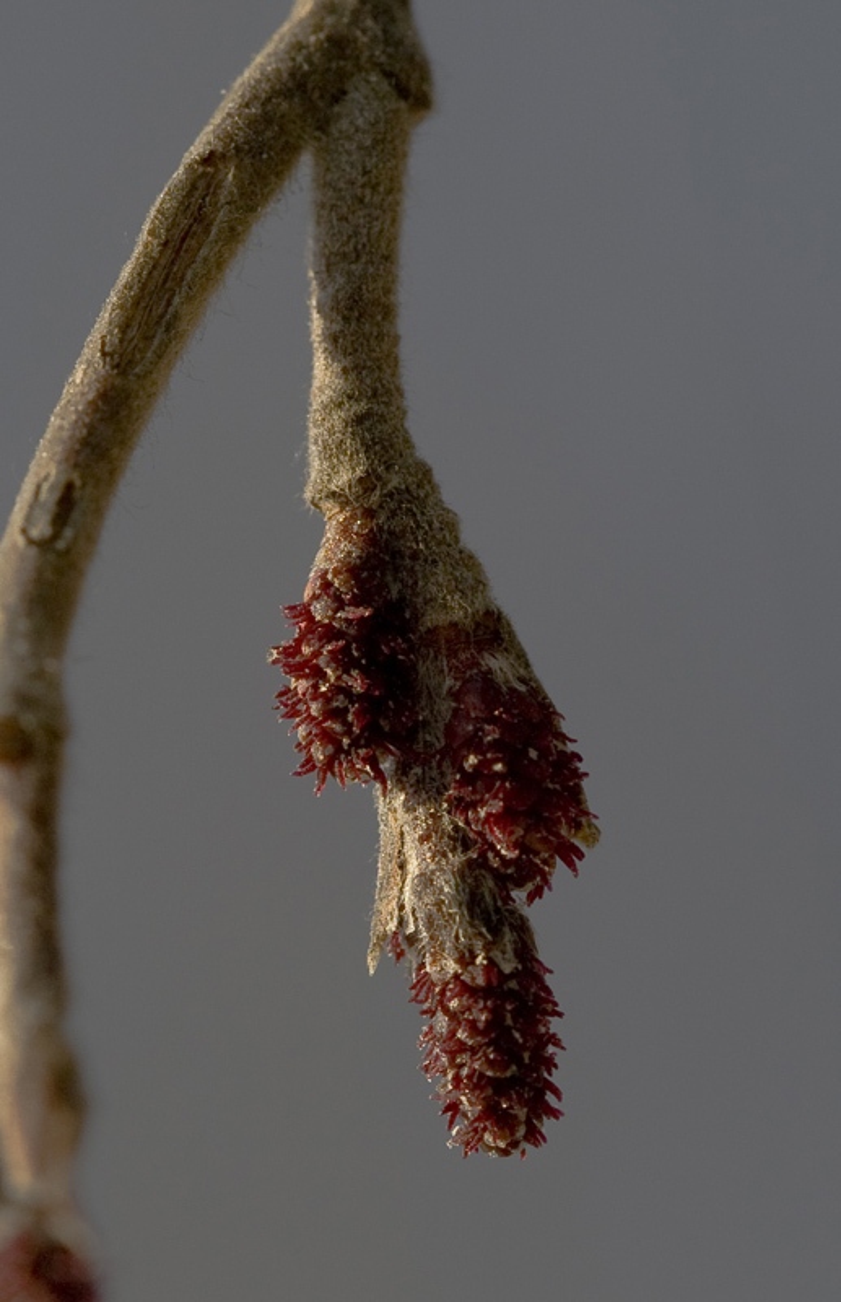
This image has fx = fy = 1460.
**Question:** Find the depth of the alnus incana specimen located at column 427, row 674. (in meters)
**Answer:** 0.029

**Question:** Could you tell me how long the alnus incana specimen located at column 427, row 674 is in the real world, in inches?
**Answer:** 0.8

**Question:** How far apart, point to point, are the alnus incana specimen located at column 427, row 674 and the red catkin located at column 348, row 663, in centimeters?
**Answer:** 0.2

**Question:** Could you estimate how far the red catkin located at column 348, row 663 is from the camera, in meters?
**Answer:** 0.028

